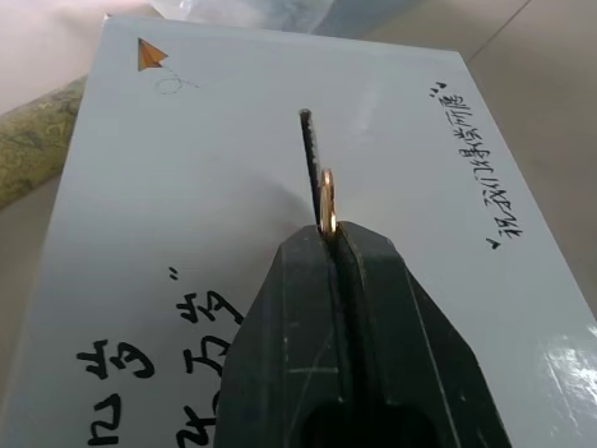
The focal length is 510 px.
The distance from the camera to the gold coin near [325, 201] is 4.4 inches.
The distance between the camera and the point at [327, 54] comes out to 6.4 inches.
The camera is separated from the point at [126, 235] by 4.2 inches.
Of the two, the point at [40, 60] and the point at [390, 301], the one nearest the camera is the point at [390, 301].
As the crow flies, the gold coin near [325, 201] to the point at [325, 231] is 0.5 inches.
